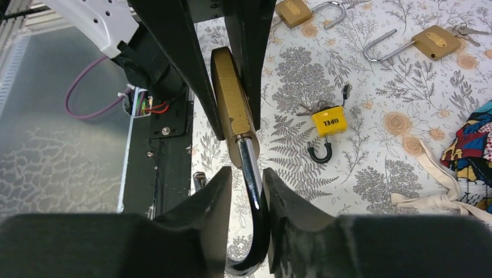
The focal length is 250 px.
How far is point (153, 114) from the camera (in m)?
0.470
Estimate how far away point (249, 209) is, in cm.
38.0
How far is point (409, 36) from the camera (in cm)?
43.8
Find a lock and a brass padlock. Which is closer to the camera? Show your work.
Lock: pixel (328, 119), depth ≈ 38.0 cm
Brass padlock: pixel (294, 13), depth ≈ 49.3 cm
Compare the depths: 38.0 < 49.3
Closer to the camera: lock
